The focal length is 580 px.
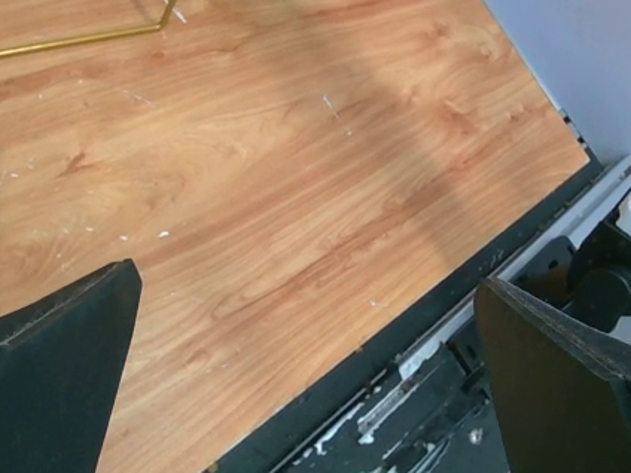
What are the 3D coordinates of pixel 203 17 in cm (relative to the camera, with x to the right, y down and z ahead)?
(-9.0, -17.5, 45.5)

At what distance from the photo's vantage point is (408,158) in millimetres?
514

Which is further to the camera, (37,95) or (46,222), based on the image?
(37,95)

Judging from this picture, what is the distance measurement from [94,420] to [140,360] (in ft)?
0.763

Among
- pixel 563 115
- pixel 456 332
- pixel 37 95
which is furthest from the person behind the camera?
pixel 563 115

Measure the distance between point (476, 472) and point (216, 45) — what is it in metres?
0.379

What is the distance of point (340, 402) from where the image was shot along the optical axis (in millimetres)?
409

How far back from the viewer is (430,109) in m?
0.550

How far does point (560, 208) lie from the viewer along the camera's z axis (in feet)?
2.002

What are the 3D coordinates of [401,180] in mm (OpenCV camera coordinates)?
(73, -48, 499)

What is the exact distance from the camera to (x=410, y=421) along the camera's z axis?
0.424m

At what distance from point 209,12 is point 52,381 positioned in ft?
1.359

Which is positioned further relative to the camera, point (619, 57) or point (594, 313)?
point (619, 57)

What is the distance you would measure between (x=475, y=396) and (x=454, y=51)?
13.74 inches

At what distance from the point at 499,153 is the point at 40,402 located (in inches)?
21.38

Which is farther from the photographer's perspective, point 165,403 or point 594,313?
point 594,313

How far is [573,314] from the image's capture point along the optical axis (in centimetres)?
43.2

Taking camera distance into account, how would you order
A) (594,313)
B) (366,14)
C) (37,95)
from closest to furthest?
(37,95), (594,313), (366,14)

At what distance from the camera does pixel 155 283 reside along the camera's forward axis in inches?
14.42

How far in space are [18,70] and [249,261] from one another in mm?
196

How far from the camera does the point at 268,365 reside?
38.5 centimetres

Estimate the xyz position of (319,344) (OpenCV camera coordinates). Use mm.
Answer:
(2, 75, 408)

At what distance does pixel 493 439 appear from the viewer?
17.67 inches
